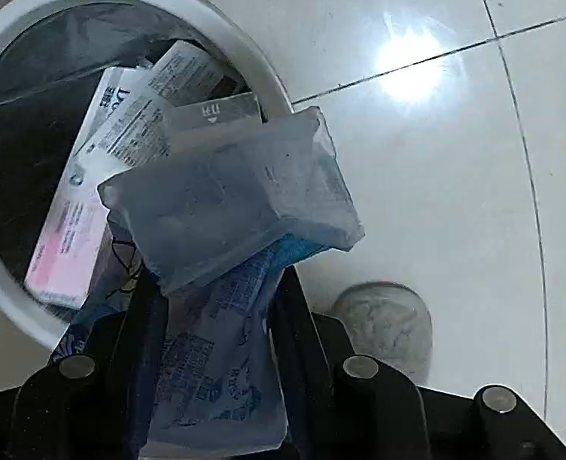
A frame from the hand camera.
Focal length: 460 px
Am I right that pixel (559, 347) is closer to the camera than pixel (377, 82), or not?

no

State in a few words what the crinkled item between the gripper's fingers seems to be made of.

Thin, translucent plastic

The blue plastic wrapper located at (228, 251) is how far from the spot located at (385, 318)? In meters, please. Leave out the unit.

0.437

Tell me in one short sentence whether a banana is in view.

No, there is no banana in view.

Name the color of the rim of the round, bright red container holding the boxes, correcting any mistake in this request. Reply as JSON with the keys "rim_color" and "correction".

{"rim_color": "white", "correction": "The round container is not bright red; its rim is white and its inside is dark."}

The spot located at (385, 318) further away than the blue plastic wrapper located at (228, 251)?

yes

